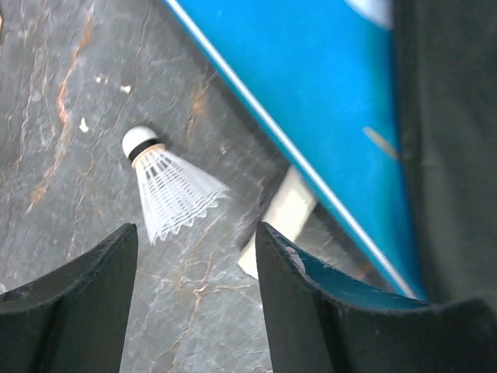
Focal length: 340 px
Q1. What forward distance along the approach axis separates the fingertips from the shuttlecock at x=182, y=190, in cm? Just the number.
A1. 7.9

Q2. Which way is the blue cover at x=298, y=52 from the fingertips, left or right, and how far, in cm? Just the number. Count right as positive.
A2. +5.7

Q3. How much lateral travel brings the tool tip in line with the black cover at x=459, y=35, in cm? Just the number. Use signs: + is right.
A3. +12.8

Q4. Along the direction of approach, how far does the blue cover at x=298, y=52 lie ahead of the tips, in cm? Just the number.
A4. 9.5

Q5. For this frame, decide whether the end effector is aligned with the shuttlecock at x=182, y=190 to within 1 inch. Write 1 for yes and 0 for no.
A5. 0

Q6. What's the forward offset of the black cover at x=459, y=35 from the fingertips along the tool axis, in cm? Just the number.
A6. 7.8

